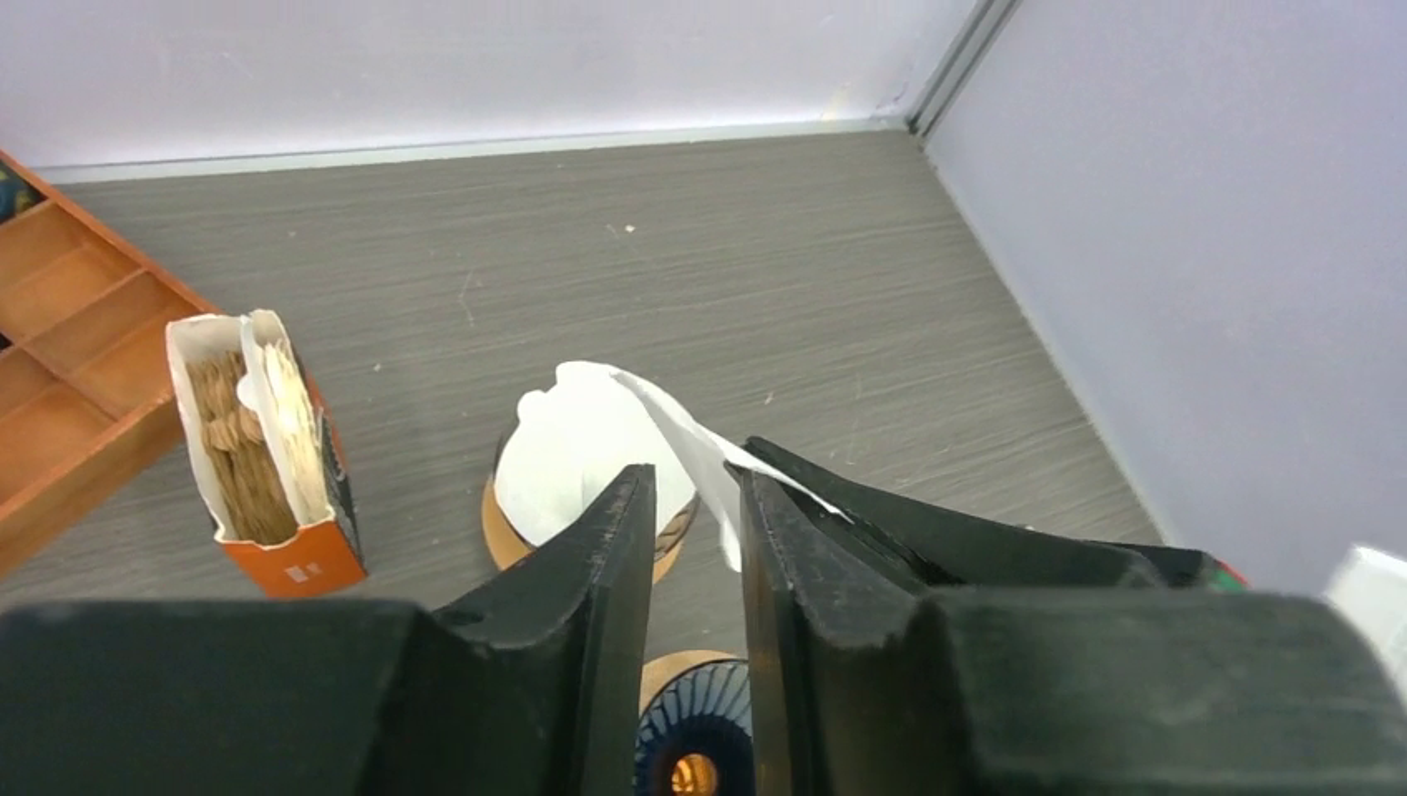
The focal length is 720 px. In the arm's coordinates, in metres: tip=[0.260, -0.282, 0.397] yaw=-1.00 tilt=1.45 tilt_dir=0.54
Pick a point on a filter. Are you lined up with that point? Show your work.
Filter: pixel (696, 720)
Spot straight below the gripper: (536, 739)
Offset right in the image ≈ 0.067 m
Offset up in the image ≈ -0.007 m (as if seen from straight overhead; perspective puts the point's pixel above the landing spot)
Image right, in the arm's axes = (cos(yaw), sin(yaw)) = (cos(-1.00), sin(-1.00)) = (0.540, -0.841)
Image up, in the arm's axes = (-sin(yaw), cos(yaw)) = (0.841, 0.540)
Move = offset right × image right + offset up × image up = 0.067 × (0.540, -0.841) + (-0.007) × (0.841, 0.540) = (0.030, -0.060) m
Goal = tip + move = (0.260, -0.282) + (0.030, -0.060) = (0.290, -0.342) m
Distance to move = √(0.030² + (-0.060)²) = 0.067 m
Lined up (within 0.02 m)? 0.067 ≥ 0.02, so no
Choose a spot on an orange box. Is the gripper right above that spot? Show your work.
Orange box: pixel (309, 564)
Spot straight below the gripper: (536, 739)
Offset right in the image ≈ -0.141 m
Offset up in the image ≈ 0.074 m
Image right, in the arm's axes = (cos(yaw), sin(yaw)) = (cos(-1.00), sin(-1.00)) = (0.540, -0.841)
Image up, in the arm's axes = (-sin(yaw), cos(yaw)) = (0.841, 0.540)
Move = offset right × image right + offset up × image up = -0.141 × (0.540, -0.841) + 0.074 × (0.841, 0.540) = (-0.014, 0.159) m
Goal = tip + move = (0.260, -0.282) + (-0.014, 0.159) = (0.246, -0.123) m
Distance to move = √((-0.014)² + 0.159²) = 0.160 m
Lined up (within 0.02 m)? 0.160 ≥ 0.02, so no
